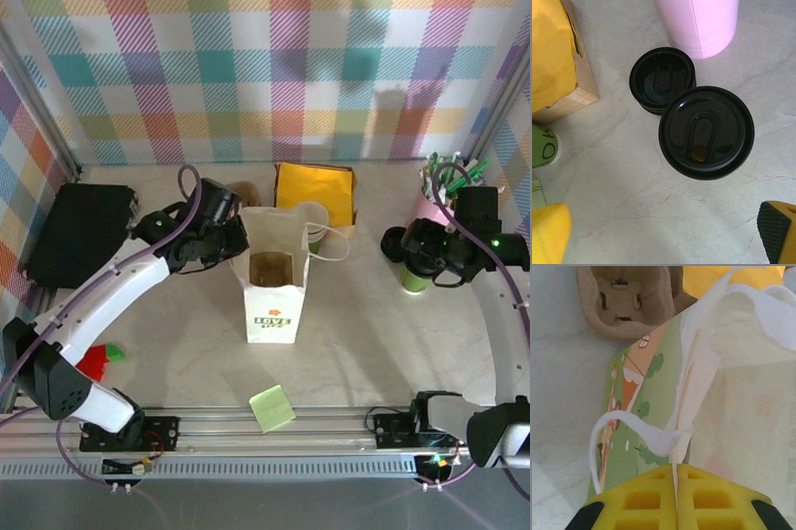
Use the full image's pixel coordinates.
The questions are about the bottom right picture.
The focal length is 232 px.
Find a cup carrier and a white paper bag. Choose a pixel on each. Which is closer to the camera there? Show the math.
Cup carrier: pixel (622, 290), depth ≈ 29.2 cm
White paper bag: pixel (772, 394), depth ≈ 21.7 cm
Compare the depths: 21.7 < 29.2
Answer: white paper bag
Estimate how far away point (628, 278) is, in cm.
28.8
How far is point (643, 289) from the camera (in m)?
0.294
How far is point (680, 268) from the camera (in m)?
0.306
